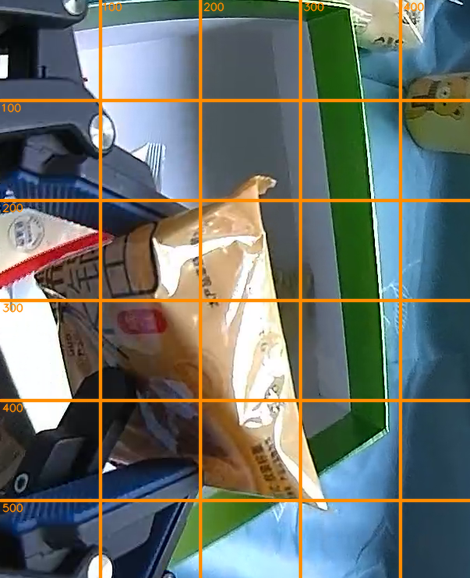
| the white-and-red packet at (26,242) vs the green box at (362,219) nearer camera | The white-and-red packet. |
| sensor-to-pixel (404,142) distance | 35.8 centimetres. |
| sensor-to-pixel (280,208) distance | 30.6 centimetres. |
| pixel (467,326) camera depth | 41.3 centimetres. |
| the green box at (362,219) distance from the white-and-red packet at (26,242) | 17.6 centimetres. |
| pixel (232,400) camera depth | 10.3 centimetres. |
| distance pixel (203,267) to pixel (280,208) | 21.7 centimetres. |
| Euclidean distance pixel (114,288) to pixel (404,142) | 32.3 centimetres. |
